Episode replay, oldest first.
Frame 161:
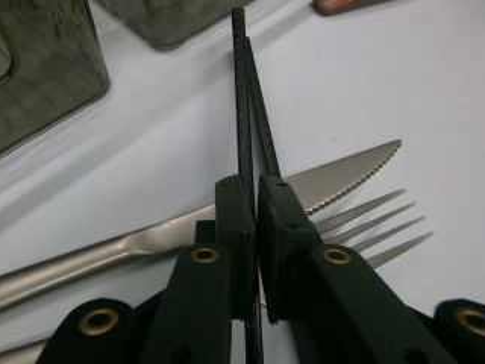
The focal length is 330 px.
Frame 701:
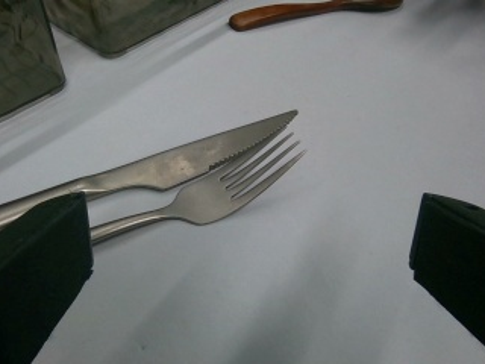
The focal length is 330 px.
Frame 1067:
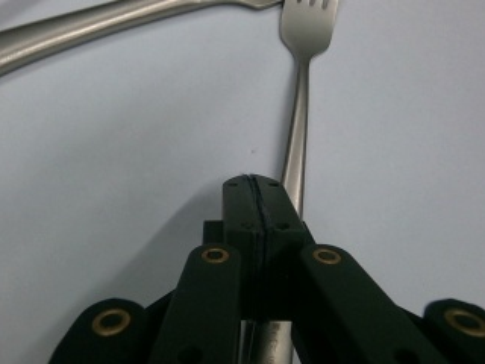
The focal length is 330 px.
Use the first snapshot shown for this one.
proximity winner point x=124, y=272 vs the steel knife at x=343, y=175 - point x=124, y=272
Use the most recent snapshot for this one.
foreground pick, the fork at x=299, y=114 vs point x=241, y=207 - point x=241, y=207
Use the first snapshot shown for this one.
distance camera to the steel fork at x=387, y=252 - 134mm
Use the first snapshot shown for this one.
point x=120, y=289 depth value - 116mm
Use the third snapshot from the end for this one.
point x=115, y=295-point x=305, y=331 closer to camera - point x=305, y=331
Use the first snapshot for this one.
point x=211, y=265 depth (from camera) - 68mm
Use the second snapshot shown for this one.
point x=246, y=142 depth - 185mm
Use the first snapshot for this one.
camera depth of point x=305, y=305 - 76mm
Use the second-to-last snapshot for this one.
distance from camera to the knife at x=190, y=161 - 170mm
